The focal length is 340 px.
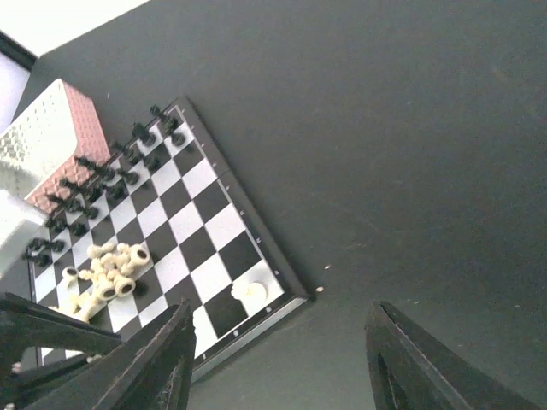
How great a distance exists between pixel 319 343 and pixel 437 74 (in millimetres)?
232

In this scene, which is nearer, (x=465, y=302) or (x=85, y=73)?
(x=465, y=302)

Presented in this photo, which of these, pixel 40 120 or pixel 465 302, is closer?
pixel 465 302

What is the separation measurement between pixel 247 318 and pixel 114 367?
0.657 ft

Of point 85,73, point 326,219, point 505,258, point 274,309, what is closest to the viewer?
point 505,258

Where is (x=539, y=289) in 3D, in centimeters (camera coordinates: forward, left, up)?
(19.4, -15.8, -4.9)

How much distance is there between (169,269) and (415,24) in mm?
313

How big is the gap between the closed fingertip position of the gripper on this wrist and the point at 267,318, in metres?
0.155

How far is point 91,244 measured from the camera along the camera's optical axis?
340mm

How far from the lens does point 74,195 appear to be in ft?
1.345

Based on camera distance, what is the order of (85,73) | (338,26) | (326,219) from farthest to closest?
1. (85,73)
2. (338,26)
3. (326,219)

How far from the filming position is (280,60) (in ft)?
1.176

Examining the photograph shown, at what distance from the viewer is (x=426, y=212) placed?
0.778ft

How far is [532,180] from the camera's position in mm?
215

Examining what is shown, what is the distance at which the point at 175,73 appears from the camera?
436 mm

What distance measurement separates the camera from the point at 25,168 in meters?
0.521

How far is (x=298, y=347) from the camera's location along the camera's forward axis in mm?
243

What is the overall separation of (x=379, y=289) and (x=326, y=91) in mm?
187

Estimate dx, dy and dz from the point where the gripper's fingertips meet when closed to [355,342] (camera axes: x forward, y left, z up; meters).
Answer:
(0.132, -0.055, -0.060)

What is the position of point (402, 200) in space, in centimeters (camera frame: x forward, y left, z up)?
(24.8, -9.8, 0.4)

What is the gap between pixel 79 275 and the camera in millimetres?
352

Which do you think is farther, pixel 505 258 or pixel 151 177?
pixel 151 177

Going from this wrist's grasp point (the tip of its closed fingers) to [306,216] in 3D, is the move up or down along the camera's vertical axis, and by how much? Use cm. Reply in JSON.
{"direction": "up", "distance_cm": 2.5}

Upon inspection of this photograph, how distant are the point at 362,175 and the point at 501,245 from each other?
106mm

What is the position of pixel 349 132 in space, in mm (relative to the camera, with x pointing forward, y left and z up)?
(288, -68, 63)

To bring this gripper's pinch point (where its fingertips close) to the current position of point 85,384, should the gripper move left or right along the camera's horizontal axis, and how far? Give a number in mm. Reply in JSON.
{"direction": "left", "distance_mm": 33}

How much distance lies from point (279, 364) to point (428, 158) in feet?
0.620
